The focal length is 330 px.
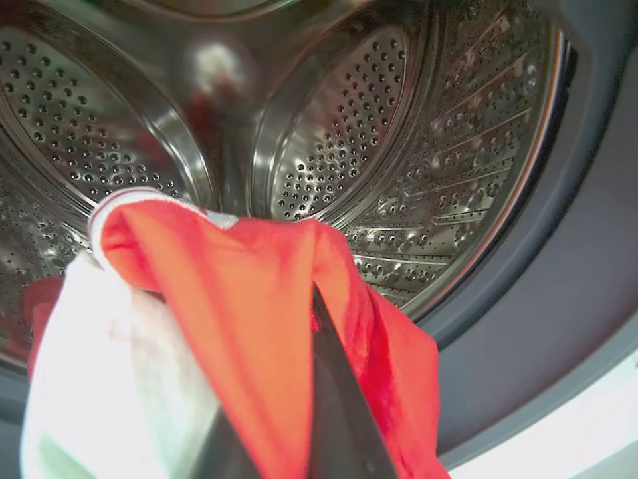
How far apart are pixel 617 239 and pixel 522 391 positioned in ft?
0.24

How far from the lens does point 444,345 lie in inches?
7.26

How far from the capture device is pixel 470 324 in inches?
6.91

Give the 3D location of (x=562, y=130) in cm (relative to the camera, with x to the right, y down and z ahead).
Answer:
(10.2, -4.5, 13.6)

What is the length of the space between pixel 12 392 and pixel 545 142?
0.27 meters

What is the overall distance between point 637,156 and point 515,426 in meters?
0.12

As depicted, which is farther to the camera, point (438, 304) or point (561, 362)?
point (438, 304)

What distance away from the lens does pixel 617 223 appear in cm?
11.8

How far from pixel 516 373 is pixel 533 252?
0.06 metres

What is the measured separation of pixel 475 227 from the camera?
19.5 cm

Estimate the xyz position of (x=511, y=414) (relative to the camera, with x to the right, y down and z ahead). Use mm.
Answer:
(84, 76, 145)

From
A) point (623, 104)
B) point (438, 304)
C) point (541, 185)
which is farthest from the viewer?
point (438, 304)

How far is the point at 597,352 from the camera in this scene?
12.2cm

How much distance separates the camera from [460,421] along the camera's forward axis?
160mm

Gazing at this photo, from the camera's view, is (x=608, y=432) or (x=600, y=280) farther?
(x=608, y=432)

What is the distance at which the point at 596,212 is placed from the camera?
12.6cm

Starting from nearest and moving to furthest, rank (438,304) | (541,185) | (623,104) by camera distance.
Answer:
(623,104)
(541,185)
(438,304)

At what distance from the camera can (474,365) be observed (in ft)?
0.54

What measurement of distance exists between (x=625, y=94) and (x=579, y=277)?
68mm

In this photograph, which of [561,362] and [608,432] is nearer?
[561,362]

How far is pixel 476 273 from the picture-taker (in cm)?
18.4

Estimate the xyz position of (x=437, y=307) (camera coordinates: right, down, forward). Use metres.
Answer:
(0.070, 0.041, 0.198)

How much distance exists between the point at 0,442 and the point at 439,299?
229 mm
